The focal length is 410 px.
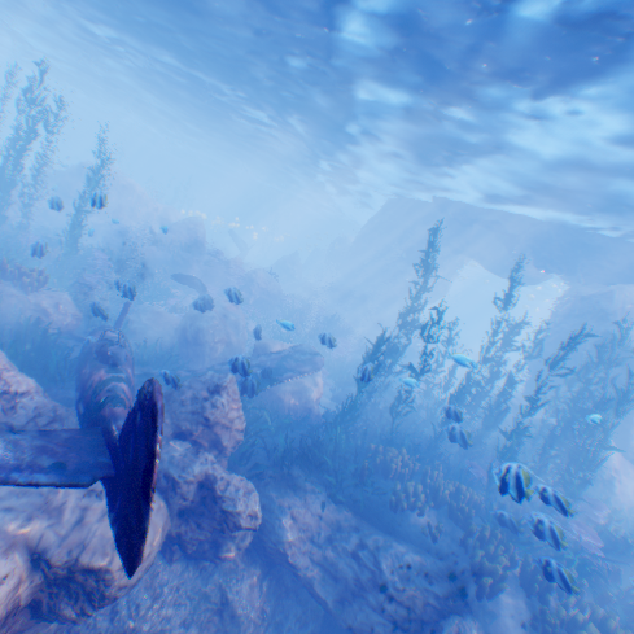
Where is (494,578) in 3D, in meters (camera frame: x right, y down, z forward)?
(3.75, 5.54, 9.59)

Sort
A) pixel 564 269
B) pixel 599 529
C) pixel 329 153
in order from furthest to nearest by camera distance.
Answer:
pixel 329 153, pixel 564 269, pixel 599 529

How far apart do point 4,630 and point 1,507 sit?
1414mm

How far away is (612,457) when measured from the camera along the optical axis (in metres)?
18.2

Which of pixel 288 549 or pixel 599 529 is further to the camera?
pixel 599 529

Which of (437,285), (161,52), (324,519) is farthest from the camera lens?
(437,285)

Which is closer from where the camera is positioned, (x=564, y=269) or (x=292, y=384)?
(x=292, y=384)

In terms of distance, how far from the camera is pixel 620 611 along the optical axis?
11.0 meters

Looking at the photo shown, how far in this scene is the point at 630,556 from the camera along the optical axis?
13.5 m

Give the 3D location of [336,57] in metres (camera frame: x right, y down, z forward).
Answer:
(0.71, -9.83, 15.06)

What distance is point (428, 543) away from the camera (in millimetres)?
10803

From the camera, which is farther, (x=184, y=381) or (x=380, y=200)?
(x=380, y=200)

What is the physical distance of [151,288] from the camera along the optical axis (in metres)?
22.8

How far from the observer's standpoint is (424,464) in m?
14.1

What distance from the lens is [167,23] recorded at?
17.9 m

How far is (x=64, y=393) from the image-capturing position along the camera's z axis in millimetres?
9903

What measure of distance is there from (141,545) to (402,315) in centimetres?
1280

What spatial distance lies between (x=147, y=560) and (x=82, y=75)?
47212 millimetres

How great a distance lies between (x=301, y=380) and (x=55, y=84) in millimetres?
61413

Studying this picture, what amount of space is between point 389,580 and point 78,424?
7.41 m

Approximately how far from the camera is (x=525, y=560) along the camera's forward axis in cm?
1031

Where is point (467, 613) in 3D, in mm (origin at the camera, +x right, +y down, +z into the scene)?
(3085, 6134, 9372)

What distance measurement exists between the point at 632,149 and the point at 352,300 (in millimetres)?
24147
